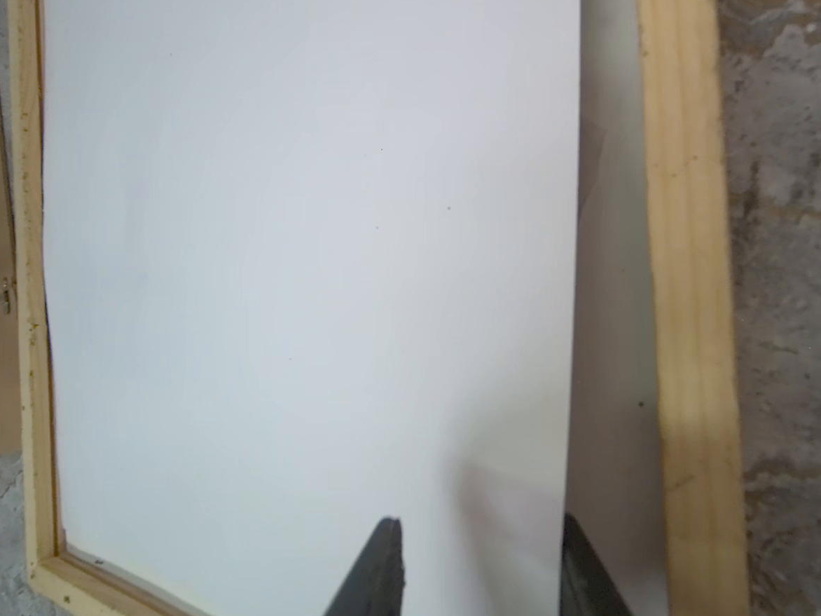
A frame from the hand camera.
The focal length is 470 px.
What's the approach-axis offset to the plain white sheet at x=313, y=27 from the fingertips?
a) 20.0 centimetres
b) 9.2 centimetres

b

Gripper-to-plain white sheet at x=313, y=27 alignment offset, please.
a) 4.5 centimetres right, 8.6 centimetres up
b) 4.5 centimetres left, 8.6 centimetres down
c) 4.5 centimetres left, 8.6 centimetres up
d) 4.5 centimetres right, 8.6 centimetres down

c

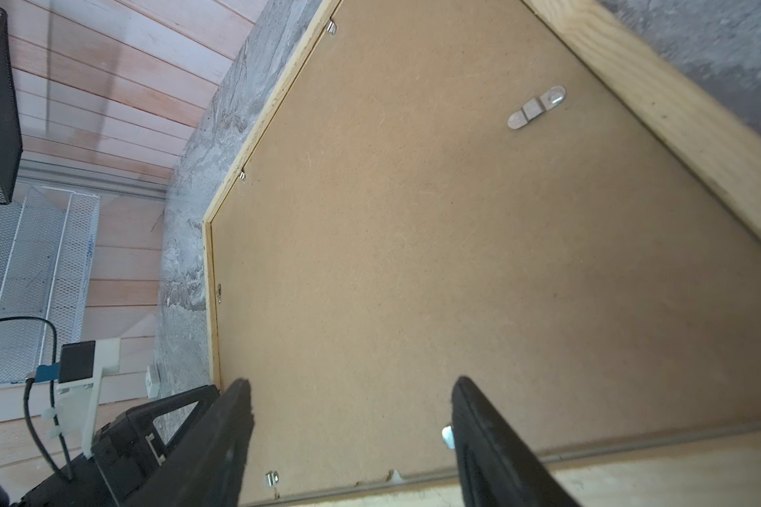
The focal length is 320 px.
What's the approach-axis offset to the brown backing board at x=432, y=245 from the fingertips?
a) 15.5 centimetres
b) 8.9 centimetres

b

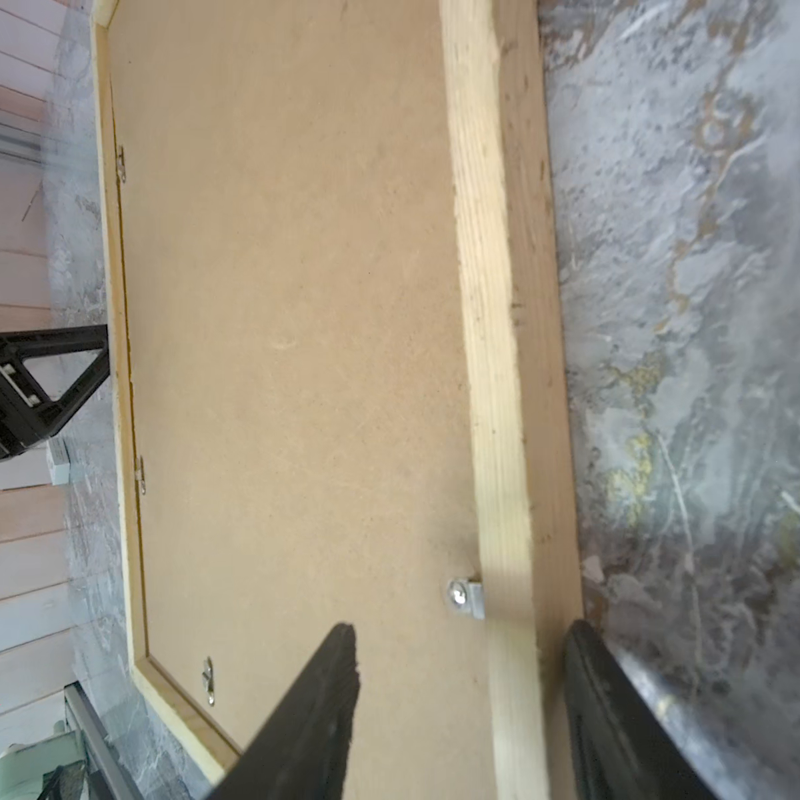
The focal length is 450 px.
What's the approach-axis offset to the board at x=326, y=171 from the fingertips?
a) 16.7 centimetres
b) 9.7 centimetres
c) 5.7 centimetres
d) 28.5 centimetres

b

